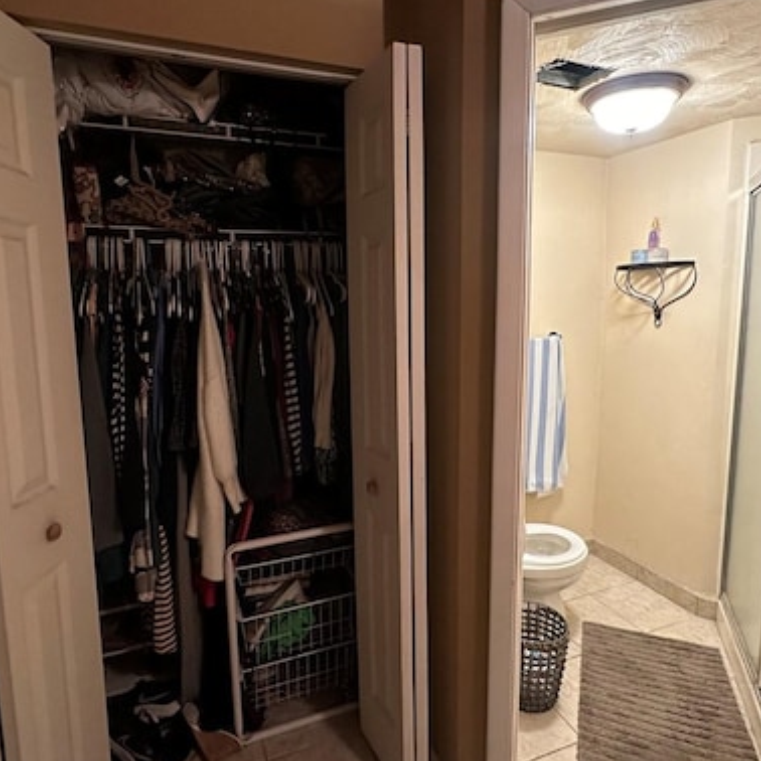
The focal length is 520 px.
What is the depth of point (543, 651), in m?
1.825
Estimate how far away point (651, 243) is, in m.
2.439
